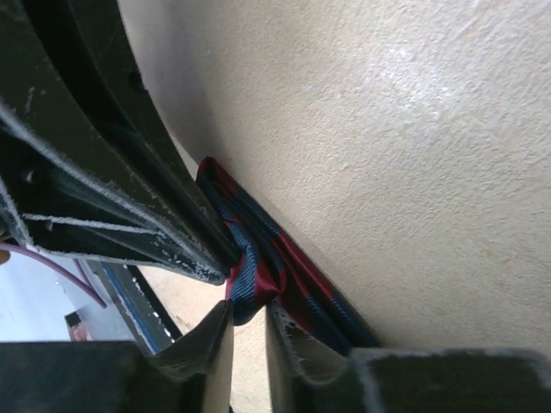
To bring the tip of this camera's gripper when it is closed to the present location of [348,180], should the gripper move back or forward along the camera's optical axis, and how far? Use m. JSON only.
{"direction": "back", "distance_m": 0.026}

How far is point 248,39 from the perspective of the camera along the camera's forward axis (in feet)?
0.423

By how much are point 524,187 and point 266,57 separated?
85 mm

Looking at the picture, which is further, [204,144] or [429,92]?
[204,144]

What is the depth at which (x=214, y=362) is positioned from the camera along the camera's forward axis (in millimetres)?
81

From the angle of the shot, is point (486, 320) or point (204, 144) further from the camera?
point (204, 144)

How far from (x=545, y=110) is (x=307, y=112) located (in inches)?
2.50

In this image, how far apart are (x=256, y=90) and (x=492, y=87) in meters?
0.077

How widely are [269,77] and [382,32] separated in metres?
0.045

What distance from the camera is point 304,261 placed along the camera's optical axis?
14.7 centimetres

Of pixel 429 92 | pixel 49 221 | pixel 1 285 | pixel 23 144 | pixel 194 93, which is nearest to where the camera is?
pixel 429 92

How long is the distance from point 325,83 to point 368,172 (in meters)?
0.029

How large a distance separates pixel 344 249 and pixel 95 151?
0.088 metres

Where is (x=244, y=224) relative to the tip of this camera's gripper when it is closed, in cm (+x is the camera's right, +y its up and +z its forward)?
(-0.3, 3.0, 1.3)

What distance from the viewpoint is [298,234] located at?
14.8 cm

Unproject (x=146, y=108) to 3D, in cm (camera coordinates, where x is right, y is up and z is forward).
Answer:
(-4.6, 3.4, 13.0)

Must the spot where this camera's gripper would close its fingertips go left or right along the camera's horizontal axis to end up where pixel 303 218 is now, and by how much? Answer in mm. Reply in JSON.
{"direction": "right", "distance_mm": 21}

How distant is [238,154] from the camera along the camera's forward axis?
6.20 inches

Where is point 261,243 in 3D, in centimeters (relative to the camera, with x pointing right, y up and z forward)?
(-0.6, -1.5, 15.3)

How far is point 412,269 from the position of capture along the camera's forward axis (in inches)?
4.47

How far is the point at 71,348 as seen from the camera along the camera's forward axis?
32mm

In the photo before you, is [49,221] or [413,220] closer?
[413,220]

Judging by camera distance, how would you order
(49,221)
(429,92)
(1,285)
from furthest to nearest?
1. (1,285)
2. (49,221)
3. (429,92)

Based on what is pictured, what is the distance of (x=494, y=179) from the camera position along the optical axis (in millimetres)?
88

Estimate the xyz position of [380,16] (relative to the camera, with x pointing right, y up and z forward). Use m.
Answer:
(0.026, 0.046, 0.093)

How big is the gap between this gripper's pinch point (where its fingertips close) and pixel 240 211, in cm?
4.0

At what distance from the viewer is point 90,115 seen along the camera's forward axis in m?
0.123
